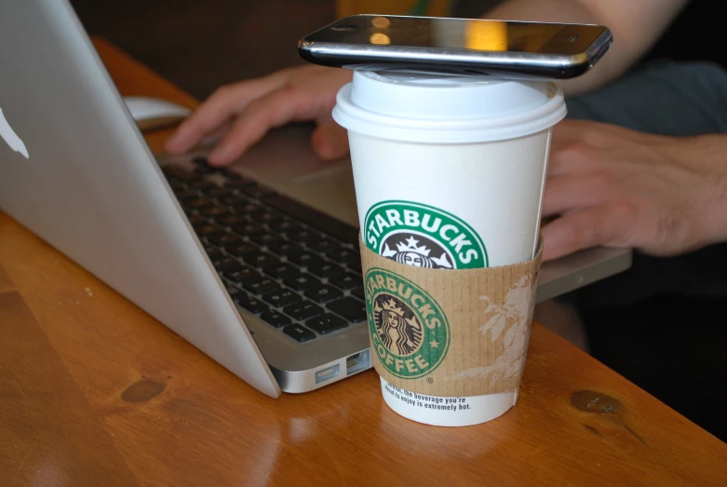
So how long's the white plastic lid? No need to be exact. 9 cm
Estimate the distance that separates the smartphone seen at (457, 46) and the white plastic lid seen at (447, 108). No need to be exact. 2 cm
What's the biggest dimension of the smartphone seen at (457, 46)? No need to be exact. 11 cm
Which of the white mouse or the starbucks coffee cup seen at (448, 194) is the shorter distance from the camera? the starbucks coffee cup
